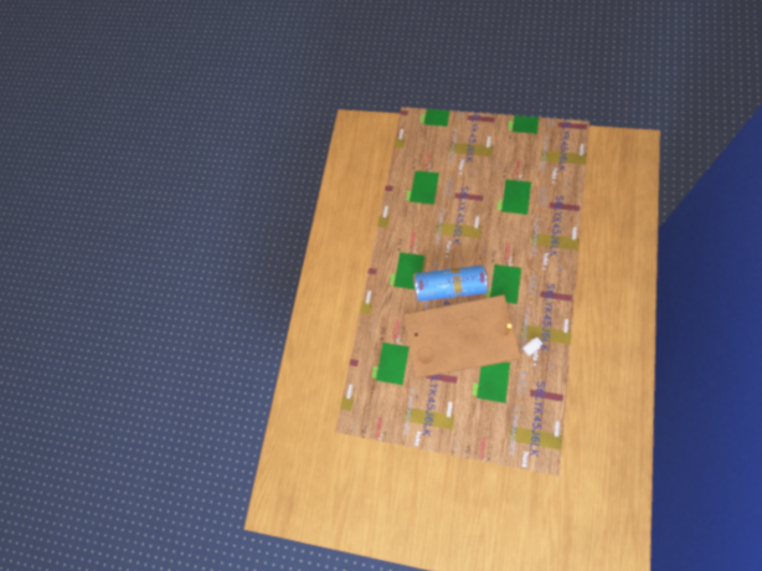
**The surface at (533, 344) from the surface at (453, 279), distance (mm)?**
Roughly 182mm.

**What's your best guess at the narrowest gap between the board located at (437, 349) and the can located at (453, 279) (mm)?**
Roughly 10mm.

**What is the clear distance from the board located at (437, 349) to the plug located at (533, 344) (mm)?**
Roughly 8mm.

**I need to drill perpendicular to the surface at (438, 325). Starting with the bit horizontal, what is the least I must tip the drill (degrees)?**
Roughly 90 degrees.

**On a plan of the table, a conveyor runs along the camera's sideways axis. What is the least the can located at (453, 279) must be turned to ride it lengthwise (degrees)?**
Roughly 5 degrees.

